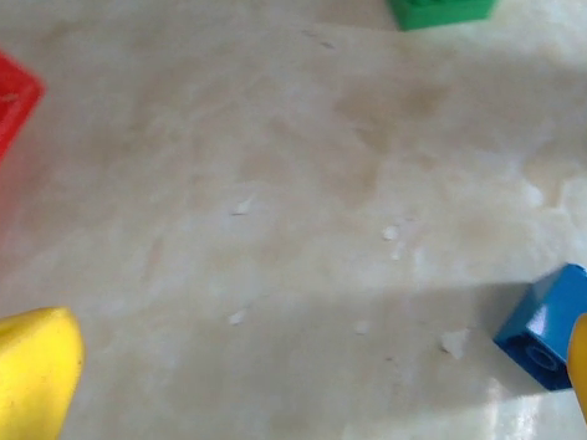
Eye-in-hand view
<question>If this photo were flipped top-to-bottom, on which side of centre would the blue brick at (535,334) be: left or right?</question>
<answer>right</answer>
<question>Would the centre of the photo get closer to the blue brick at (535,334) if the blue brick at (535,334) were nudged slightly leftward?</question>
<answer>yes</answer>
